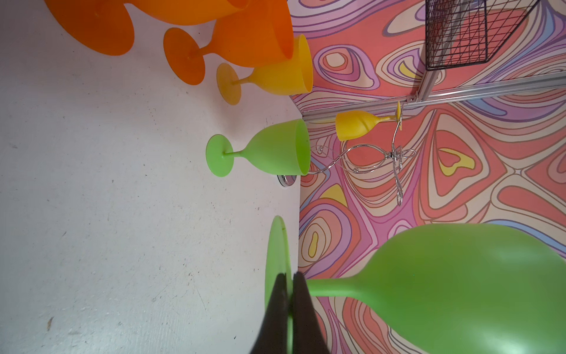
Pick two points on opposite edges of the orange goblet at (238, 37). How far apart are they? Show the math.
Real span ≈ 18.6 cm
Edges: (166, 57), (291, 24)
Span in pixels = √((291 - 166)² + (57 - 24)²) = 129 px
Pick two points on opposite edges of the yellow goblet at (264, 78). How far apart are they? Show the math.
Real span ≈ 18.5 cm
Edges: (221, 94), (311, 61)
Span in pixels = √((311 - 221)² + (94 - 61)²) = 96 px
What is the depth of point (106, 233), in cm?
21.4
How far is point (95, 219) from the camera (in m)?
0.206
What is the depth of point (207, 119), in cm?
35.3
